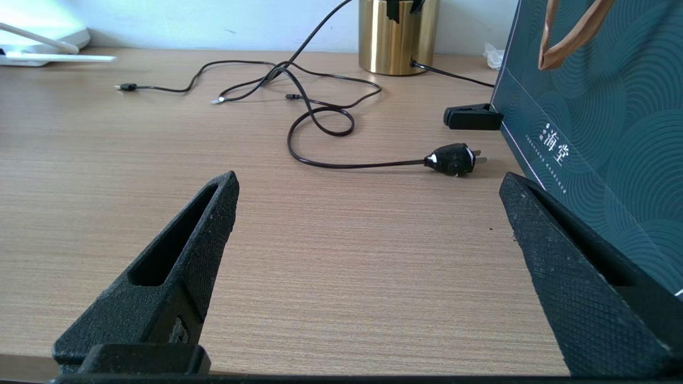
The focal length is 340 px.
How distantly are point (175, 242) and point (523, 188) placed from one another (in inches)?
4.02

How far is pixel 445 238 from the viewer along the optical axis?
25.4cm

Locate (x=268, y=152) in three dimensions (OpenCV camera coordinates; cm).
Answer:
(-7.4, -4.2, 34.8)

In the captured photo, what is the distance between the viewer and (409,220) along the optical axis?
0.27 meters

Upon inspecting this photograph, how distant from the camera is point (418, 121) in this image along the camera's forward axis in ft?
1.30

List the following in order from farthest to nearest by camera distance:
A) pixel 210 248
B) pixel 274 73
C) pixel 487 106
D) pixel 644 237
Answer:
pixel 274 73, pixel 487 106, pixel 644 237, pixel 210 248

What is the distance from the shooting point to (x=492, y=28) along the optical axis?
548 mm

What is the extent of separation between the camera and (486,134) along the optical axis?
0.37m

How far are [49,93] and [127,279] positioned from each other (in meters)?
0.55

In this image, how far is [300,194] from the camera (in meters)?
0.29

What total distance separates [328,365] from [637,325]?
0.488 ft

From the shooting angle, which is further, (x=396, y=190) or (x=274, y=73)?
(x=274, y=73)

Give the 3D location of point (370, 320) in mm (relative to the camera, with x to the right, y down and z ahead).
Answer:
(17, 74, 202)

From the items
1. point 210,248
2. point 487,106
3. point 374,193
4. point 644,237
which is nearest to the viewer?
point 210,248

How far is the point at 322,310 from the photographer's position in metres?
0.21

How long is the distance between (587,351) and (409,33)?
46.6cm

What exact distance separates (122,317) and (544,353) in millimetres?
204

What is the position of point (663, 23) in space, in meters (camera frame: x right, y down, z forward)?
(0.161, -0.085, 0.170)

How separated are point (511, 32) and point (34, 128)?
0.53m

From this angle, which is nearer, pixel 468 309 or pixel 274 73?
pixel 468 309

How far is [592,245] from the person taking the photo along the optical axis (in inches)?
3.28

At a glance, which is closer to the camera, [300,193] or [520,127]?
[300,193]

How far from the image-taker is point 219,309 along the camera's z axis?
209mm
